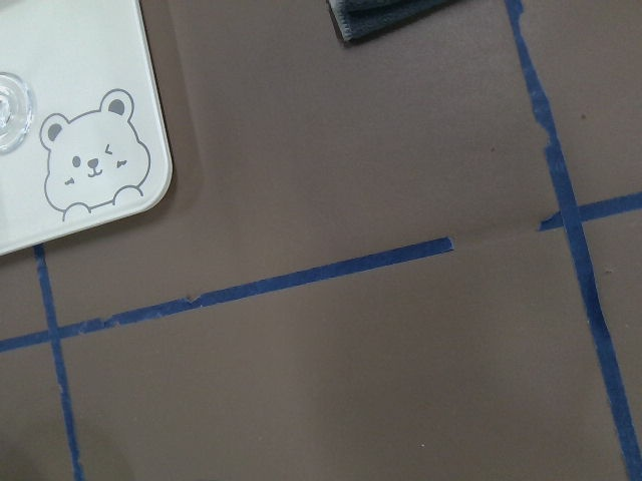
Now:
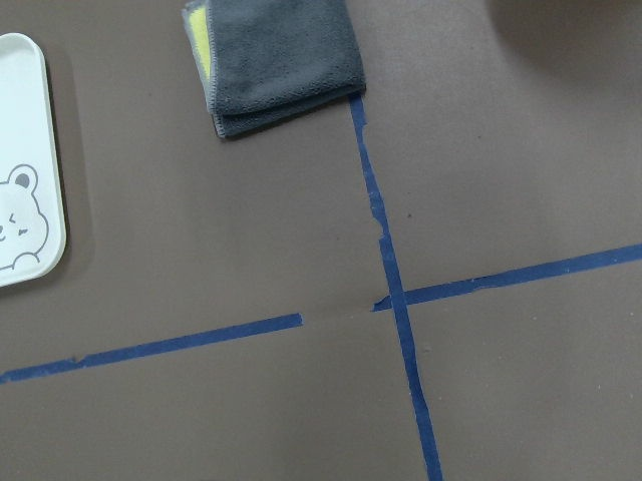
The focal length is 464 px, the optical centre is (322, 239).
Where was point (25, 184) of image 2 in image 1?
[120, 111]
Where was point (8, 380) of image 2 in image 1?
[117, 323]
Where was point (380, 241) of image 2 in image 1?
[547, 149]
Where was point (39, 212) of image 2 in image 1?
[138, 141]
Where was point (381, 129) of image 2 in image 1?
[543, 17]
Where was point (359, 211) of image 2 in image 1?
[519, 116]
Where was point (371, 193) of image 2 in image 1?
[533, 94]
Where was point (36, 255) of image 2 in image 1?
[139, 188]
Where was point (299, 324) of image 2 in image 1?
[449, 249]
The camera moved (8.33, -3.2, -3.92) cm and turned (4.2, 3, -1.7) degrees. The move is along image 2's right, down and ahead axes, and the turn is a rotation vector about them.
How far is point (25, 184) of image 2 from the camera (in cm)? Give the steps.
Match in image 1: (120, 111)
Lens distortion: small
With the camera's turn undone = (120, 111) rotated by (-4.2, -3, 1.7) degrees = (98, 138)
Disparity in x = 98 - 25 = 73 px
Pixels from centre = 98 - 322 = -224 px
Depth = (focal length * move right - pixels from centre * move ahead) / disparity = (464 * 8.33 - (-224) * (-3.92)) / 73 = (3865.12 - 878.08) / 73 = 2987.04 / 73 = 40.9 cm
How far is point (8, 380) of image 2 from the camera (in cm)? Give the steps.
Match in image 1: (117, 323)
Lens distortion: small
With the camera's turn undone = (117, 323) rotated by (-4.2, -3, 1.7) degrees = (81, 355)
Disparity in x = 81 - 8 = 73 px
Pixels from centre = 81 - 322 = -241 px
Depth = (focal length * move right - pixels from centre * move ahead) / disparity = (464 * 8.33 - (-241) * (-3.92)) / 73 = (3865.12 - 944.72) / 73 = 2920.4 / 73 = 40.0 cm
